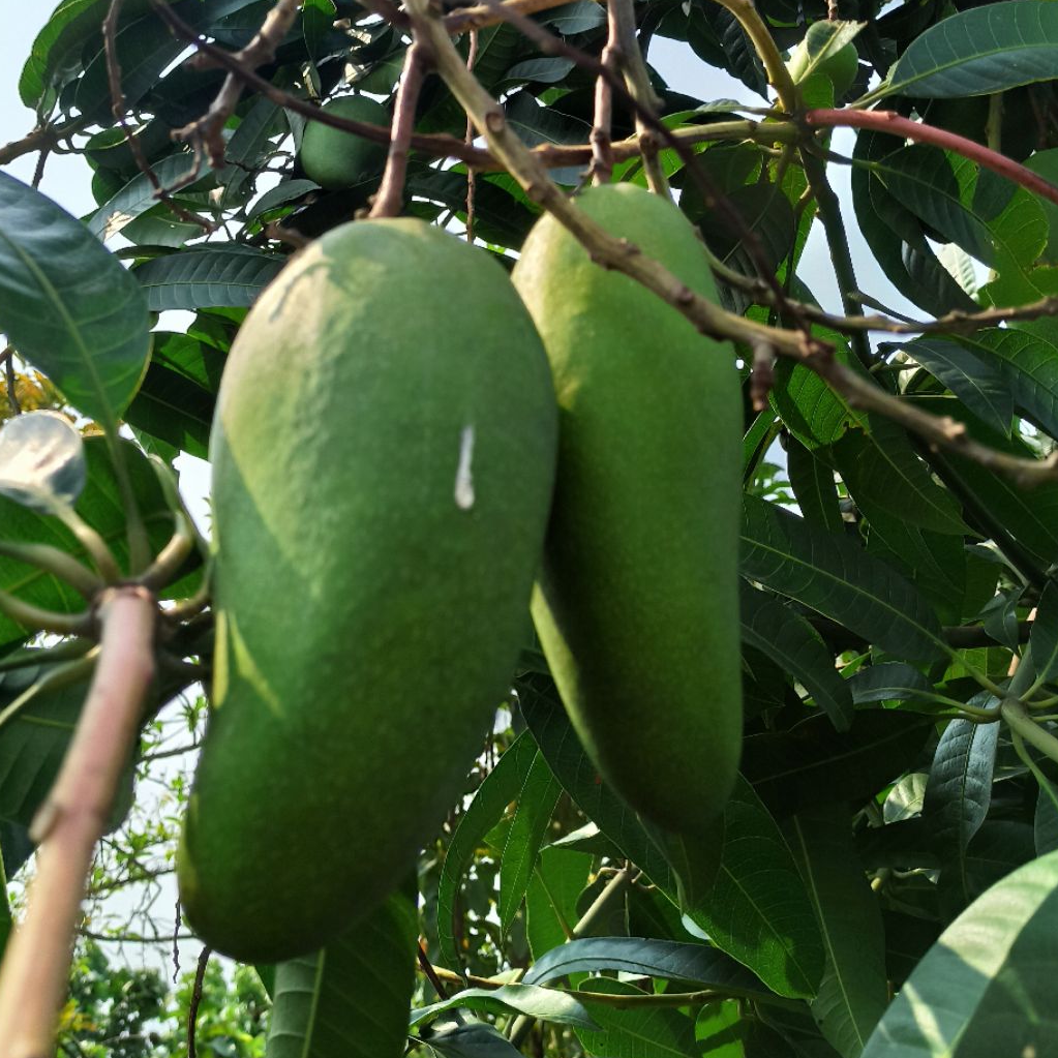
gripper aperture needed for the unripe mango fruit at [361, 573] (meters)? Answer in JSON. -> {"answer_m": 0.066}
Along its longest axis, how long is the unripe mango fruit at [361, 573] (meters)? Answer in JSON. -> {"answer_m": 0.158}
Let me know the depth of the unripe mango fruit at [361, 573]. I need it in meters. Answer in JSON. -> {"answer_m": 0.449}
